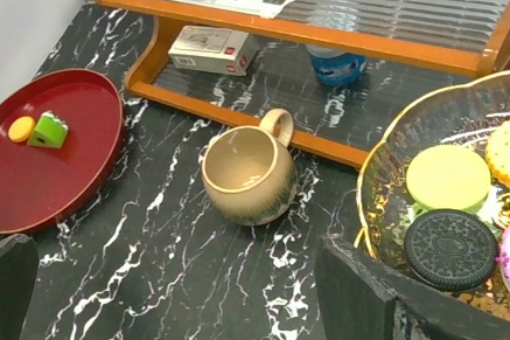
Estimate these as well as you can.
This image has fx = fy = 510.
The lateral correction needed for the orange waffle cookie near (504, 146) is to the right.
The fingertips would come level with the orange waffle cookie near (504, 146) after a forward move of 0.11 m.
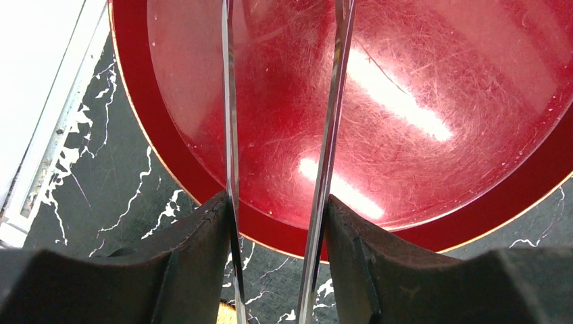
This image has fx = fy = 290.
The lateral correction needed for the red tray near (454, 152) is to the right.
The fingertips would come level with the red tray after a forward move of 0.06 m.
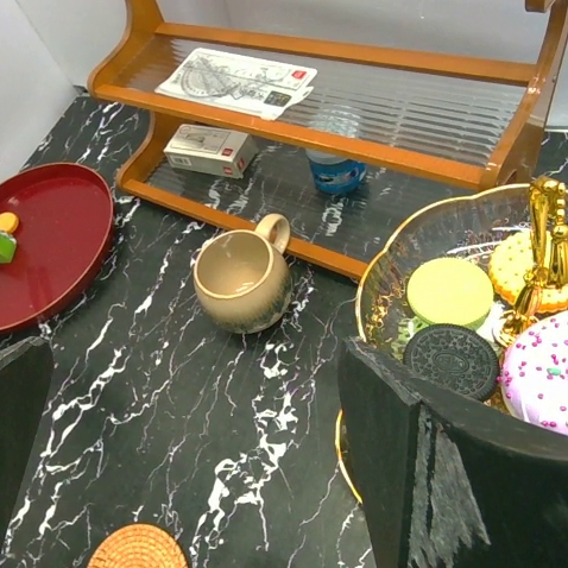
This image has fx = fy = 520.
The lateral correction needed for the orange waffle cookie near (511, 259) is to the right.
The fingertips would come level with the orange waffle cookie near (511, 259) after a forward move of 0.10 m.
